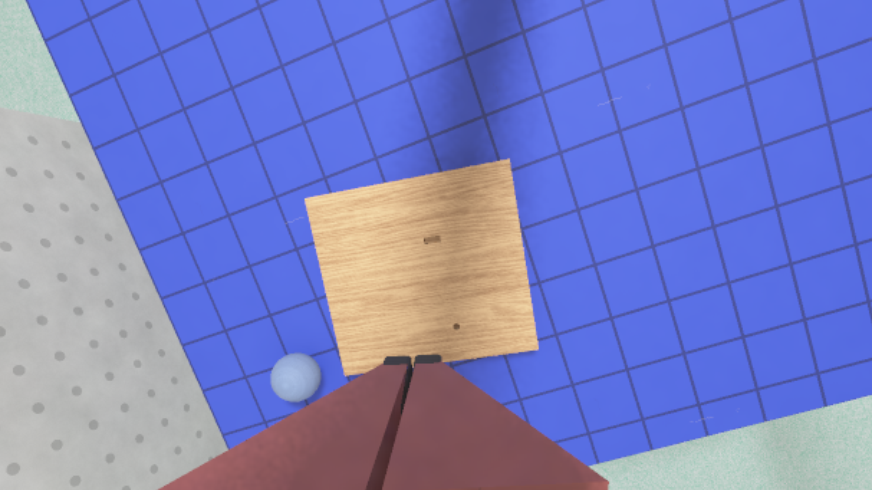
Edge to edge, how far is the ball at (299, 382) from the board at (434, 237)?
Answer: 2.1cm.
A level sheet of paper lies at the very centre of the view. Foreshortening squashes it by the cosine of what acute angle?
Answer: 10 degrees.
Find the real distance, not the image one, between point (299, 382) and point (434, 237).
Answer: 16.9cm.
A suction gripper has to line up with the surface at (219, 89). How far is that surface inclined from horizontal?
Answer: 0 degrees.
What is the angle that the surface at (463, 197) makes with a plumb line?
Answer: 90 degrees.
